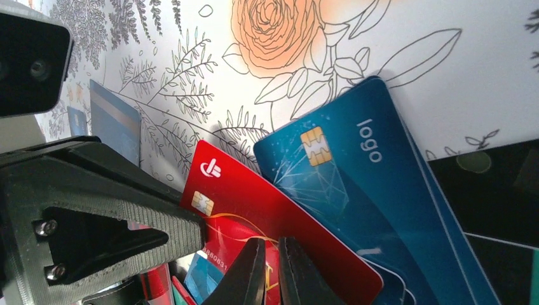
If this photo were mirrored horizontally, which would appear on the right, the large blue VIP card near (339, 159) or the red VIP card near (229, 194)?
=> the red VIP card
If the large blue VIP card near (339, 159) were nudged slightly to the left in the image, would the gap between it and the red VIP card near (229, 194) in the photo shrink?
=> yes
